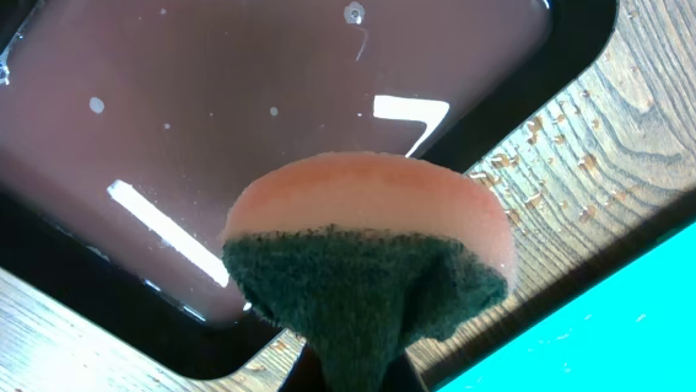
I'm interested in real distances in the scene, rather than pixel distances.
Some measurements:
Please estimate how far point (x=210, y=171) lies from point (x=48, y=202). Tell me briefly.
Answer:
I get 8.7 centimeters.
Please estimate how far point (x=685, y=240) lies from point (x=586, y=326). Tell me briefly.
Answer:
I get 8.0 centimeters.
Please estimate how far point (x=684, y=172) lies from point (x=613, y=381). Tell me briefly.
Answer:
I get 16.1 centimeters.
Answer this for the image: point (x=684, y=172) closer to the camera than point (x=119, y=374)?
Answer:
Yes.
